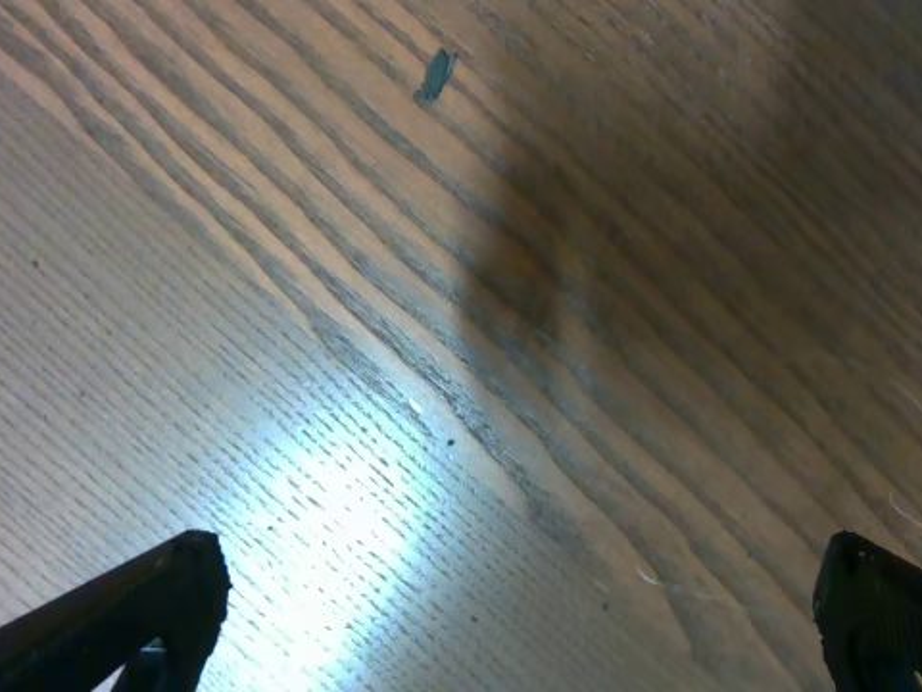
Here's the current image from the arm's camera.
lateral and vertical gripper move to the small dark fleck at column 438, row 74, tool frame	left by 18 millimeters, up by 65 millimeters
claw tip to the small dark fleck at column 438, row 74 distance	127 millimeters
